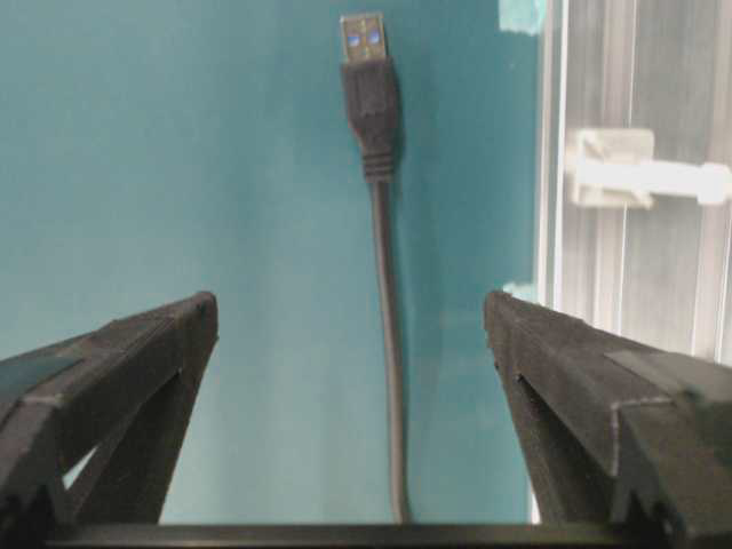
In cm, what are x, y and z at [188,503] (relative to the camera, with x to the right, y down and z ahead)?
(-6.0, 7.6, 25.8)

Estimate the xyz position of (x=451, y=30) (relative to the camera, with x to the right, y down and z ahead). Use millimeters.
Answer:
(26, -76, 220)

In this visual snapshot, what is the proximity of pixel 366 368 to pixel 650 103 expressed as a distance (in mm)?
117

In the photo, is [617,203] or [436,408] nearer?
[617,203]

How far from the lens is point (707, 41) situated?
7.89 inches

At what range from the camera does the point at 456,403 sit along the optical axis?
0.25m

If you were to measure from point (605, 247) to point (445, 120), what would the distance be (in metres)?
0.06

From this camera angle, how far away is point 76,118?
0.23 m

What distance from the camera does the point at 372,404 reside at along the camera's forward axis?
0.25 m

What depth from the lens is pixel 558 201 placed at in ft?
0.69

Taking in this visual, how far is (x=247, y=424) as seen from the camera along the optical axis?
25.1 cm

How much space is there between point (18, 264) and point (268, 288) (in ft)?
0.26

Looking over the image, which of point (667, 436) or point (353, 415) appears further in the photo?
point (353, 415)

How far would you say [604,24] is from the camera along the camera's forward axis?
198 millimetres

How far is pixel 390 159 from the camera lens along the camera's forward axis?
0.22m

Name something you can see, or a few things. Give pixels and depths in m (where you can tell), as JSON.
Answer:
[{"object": "USB cable", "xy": [383, 263]}, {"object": "silver rail", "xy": [642, 93], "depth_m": 0.202}]

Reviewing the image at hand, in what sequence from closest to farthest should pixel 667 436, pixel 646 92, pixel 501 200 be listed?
pixel 667 436, pixel 646 92, pixel 501 200

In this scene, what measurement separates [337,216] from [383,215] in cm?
1.5
